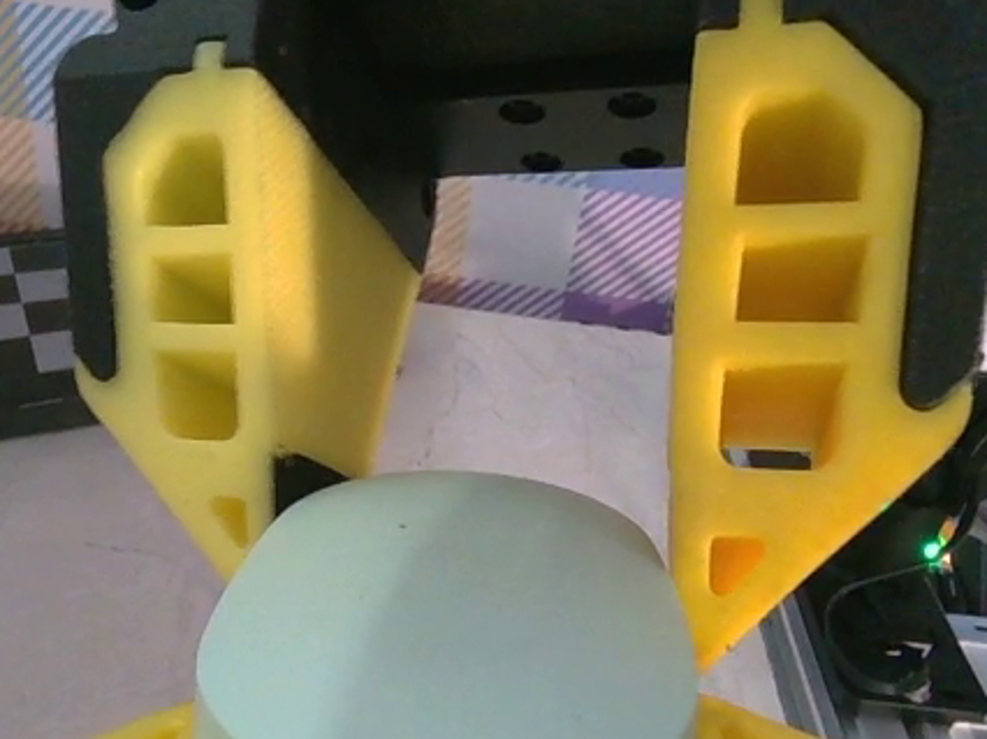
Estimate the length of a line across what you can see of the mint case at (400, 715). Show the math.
Real size ≈ 3.7 cm
Opposite edges: (195, 715), (696, 715)
Size in the image = 696 − 195 = 501 px
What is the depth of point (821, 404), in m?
0.086
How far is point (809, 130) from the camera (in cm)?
8.1
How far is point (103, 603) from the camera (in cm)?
41.2
